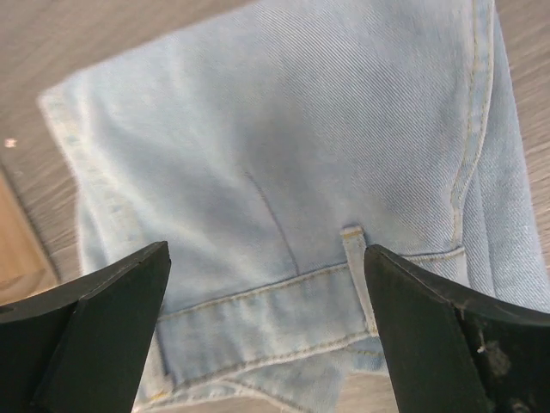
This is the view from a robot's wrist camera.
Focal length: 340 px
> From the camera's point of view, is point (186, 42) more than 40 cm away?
nope
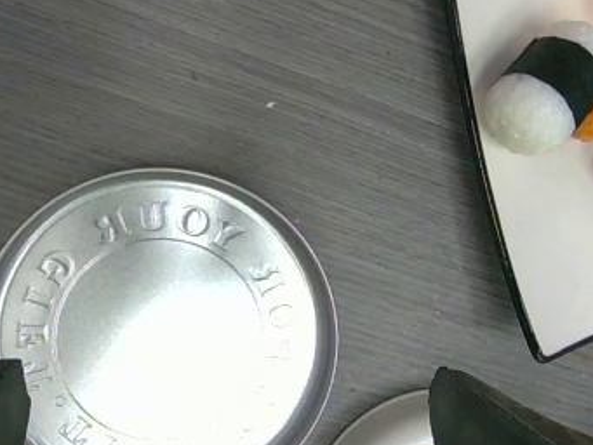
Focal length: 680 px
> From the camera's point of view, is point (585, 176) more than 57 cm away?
nope
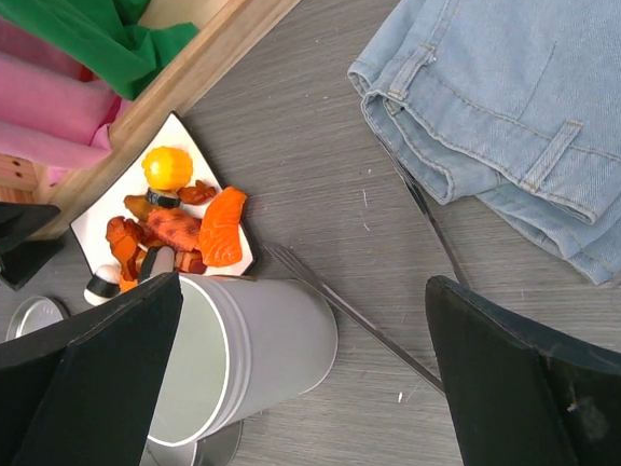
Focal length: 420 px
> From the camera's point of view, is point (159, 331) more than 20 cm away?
nope
